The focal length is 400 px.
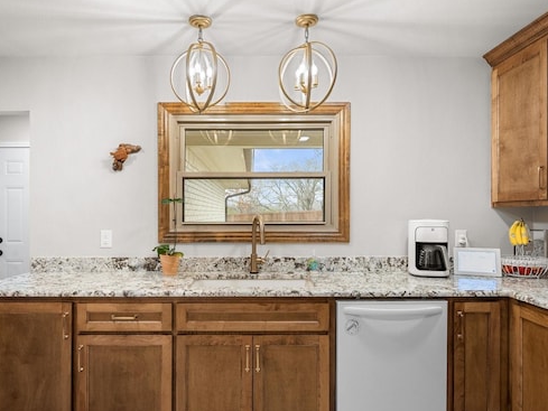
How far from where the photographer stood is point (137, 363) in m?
2.10

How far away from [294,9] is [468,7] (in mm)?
927

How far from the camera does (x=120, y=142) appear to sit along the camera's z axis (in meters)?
2.78

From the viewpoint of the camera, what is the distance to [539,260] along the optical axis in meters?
2.45

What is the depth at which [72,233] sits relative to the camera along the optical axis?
276cm

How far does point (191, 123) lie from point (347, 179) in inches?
44.8

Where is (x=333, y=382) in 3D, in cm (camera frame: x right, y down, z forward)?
(31, 93, 210)

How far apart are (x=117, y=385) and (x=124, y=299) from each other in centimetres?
45

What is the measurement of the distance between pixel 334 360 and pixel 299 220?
1001mm

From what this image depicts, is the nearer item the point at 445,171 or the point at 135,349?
the point at 135,349

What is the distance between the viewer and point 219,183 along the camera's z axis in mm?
2809

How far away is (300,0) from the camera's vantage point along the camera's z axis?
2.07 m

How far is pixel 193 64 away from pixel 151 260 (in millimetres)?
1345

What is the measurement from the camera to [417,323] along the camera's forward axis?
2076 millimetres

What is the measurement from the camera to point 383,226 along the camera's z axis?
2751mm

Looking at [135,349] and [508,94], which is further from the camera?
[508,94]

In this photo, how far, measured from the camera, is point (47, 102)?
9.16 ft

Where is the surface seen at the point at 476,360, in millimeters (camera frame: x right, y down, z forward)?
(1063, 810, 2082)

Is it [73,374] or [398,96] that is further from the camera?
[398,96]

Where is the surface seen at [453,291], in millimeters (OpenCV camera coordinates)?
(933, 449, 2078)

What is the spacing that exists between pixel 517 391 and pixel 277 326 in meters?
1.25
